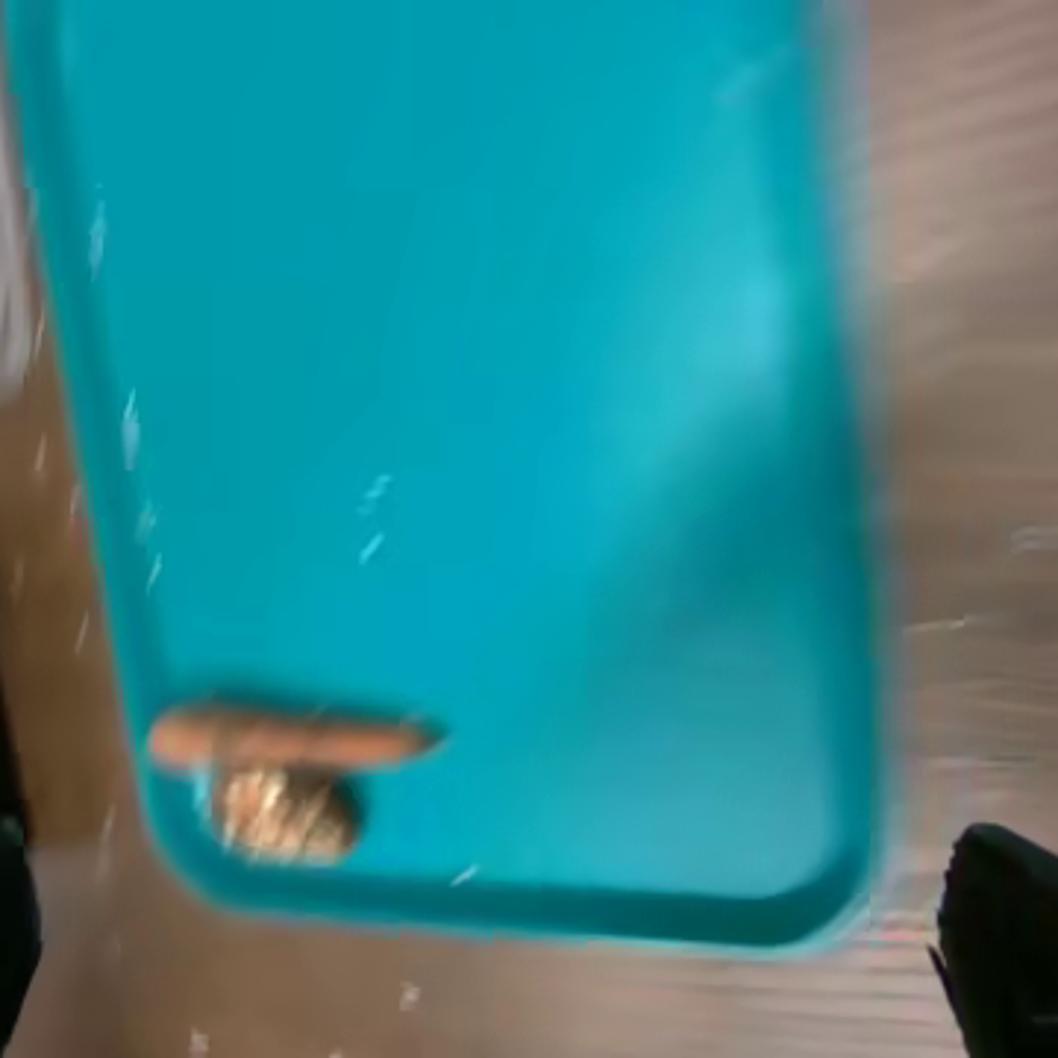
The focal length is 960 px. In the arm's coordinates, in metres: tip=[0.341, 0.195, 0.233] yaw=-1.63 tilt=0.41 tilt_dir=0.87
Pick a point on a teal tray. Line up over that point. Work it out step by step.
Teal tray: pixel (445, 251)
Where the gripper would land: (732, 503)
Gap right in the picture ≈ -0.103 m
Gap up in the picture ≈ 0.085 m
Picture right, in the arm's axes = (cos(yaw), sin(yaw)) = (cos(-1.63), sin(-1.63)) = (-0.059, -0.998)
Picture up, in the arm's axes = (-sin(yaw), cos(yaw)) = (0.998, -0.059)
Move = gap right * picture right + gap up * picture up = -0.103 * (-0.059, -0.998) + 0.085 * (0.998, -0.059) = (0.091, 0.098) m
Goal = tip + move = (0.341, 0.195) + (0.091, 0.098) = (0.432, 0.293) m
Length of the move = sqrt(0.091^2 + 0.098^2) = 0.134 m
Lined up already (within 0.02 m)? 0.134 >= 0.02, so no
